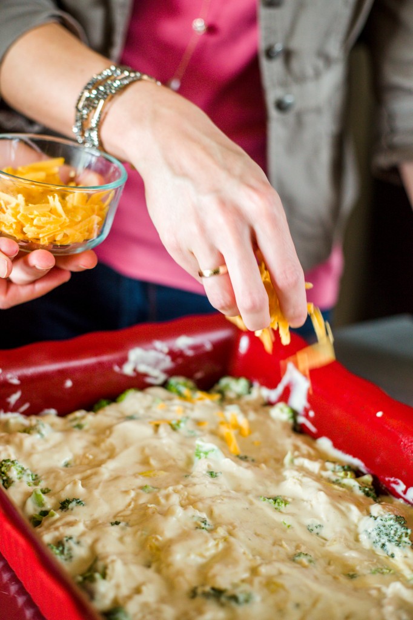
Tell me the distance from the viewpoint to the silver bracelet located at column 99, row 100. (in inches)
About 24.0 inches.
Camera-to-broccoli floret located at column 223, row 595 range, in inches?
About 20.4 inches.
